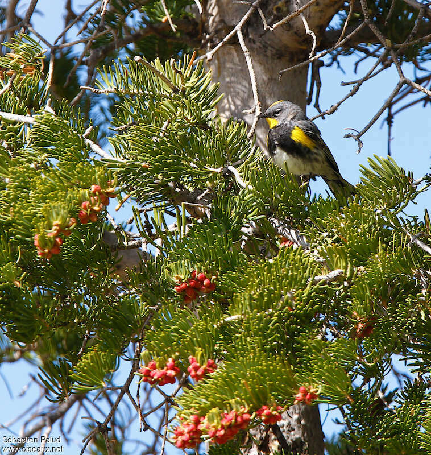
[request] Hey, which is nearer the camera, the spot at pixel (370,236) or the thin branch at (252,82)?
[reply] The spot at pixel (370,236).
[request] Is distance camera to the spot at pixel (37,225) smaller than 40 cm?
[reply] No.
[request] what's the real distance the thin branch at (252,82) to the spot at pixel (37,225)
[reply] About 24.8 cm.
[request] How far is the spot at pixel (373,174) from me, looking through this camera?
[reply] About 63.0 cm.
[request] Find the distance between the spot at pixel (173,199) and the camera.
[reply] About 68.4 cm.
